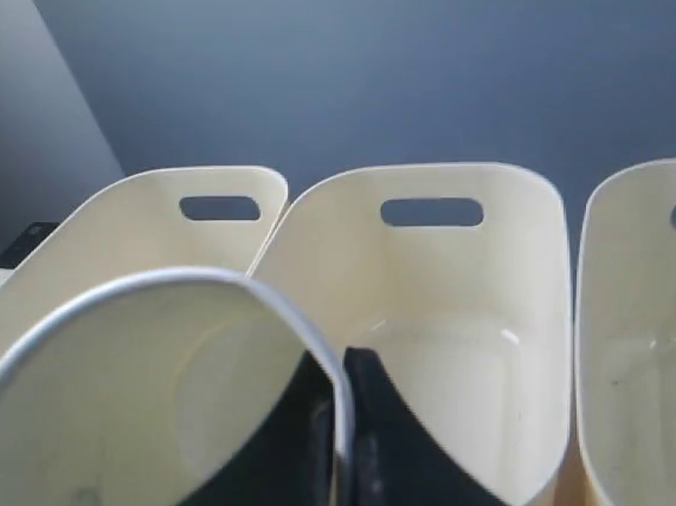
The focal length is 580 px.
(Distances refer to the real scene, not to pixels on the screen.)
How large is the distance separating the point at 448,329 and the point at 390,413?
38.2 cm

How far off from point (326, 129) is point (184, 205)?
0.322 metres

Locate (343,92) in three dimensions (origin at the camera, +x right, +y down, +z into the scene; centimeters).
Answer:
(0.8, -20.8, 74.9)

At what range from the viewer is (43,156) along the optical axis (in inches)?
44.91

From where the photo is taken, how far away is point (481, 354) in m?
0.440

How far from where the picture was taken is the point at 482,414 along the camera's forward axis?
40.4cm

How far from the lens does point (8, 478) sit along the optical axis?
0.397 ft

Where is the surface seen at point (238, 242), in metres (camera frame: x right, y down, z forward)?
(-0.086, -0.009, 0.503)

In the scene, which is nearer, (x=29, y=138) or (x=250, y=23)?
(x=250, y=23)

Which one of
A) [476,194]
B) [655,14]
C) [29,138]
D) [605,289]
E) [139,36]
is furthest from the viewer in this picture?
[29,138]

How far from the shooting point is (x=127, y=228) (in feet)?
1.612

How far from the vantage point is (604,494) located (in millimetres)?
209

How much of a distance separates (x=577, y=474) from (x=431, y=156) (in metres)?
0.567

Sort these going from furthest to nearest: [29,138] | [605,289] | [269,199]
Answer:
[29,138]
[269,199]
[605,289]

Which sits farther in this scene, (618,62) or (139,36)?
(139,36)

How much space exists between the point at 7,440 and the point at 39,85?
3.405 feet

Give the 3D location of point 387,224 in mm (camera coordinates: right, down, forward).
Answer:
(38, -22, 439)

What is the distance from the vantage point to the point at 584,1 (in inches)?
22.60

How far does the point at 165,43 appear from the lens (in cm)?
81.3

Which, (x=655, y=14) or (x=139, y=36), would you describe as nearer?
(x=655, y=14)

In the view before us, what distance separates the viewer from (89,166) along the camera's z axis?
1.099m

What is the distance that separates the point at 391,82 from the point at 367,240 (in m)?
0.341

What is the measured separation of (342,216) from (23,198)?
1.098m
